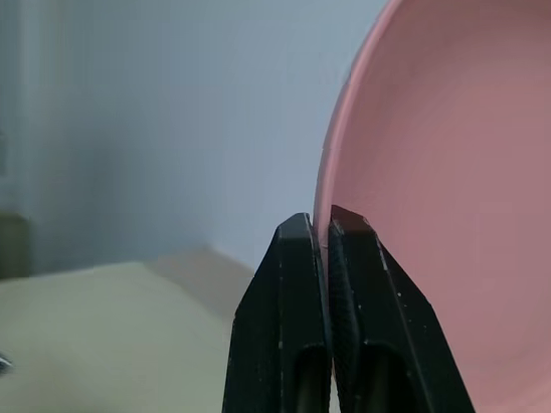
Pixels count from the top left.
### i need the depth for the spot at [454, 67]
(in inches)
4.7

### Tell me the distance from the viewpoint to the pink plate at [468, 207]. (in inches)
5.0

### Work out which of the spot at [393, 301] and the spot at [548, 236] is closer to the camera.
spot at [393, 301]

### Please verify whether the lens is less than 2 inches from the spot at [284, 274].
No

